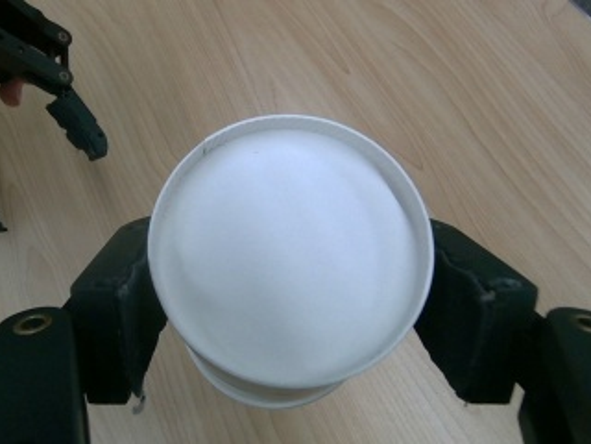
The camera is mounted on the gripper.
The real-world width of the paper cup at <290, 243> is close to 2.1 inches.
